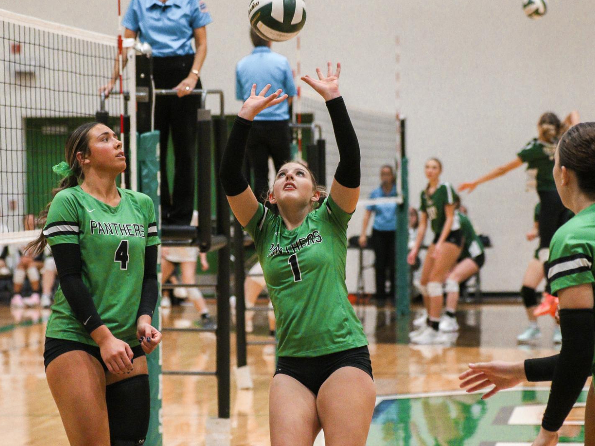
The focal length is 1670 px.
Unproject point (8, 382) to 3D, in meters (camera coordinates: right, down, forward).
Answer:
(-2.36, 1.30, 13.65)

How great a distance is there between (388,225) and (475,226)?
163 cm

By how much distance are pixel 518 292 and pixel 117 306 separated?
1828cm

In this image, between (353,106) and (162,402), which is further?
(353,106)

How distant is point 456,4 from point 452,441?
1516cm

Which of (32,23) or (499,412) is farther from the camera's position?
(499,412)

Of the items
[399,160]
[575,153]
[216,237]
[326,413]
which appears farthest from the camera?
[399,160]

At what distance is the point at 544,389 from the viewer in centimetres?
1217

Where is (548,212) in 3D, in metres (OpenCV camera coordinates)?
(2.22, -0.09, 14.73)

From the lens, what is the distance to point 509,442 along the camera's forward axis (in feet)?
31.2

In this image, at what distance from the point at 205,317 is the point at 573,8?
29.4 feet

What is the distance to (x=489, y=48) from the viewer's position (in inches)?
943

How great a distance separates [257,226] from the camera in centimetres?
614

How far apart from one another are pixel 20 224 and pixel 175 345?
17.5 ft

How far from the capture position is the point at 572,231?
430cm

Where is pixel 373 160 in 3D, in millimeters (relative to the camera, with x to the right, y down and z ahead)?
(1036, -853, 22790)

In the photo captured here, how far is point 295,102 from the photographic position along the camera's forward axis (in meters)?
19.3

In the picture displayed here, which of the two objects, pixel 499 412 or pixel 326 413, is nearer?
pixel 326 413

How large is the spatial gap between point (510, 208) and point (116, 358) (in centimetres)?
1856

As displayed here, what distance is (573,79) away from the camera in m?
23.6

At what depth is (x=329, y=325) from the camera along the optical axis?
576 centimetres

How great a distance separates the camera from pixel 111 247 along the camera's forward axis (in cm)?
597

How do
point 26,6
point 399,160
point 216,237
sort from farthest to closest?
point 26,6, point 399,160, point 216,237
